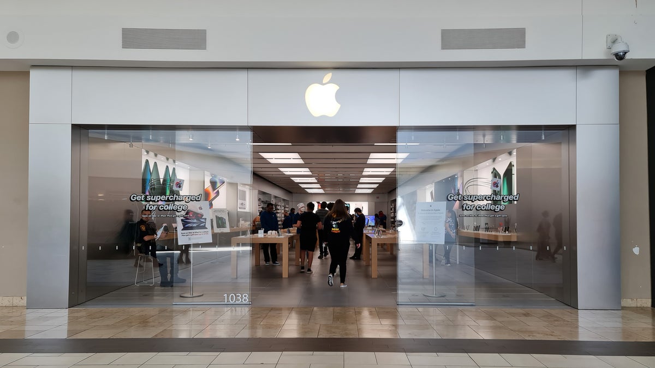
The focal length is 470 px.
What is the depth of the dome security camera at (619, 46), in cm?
580.5
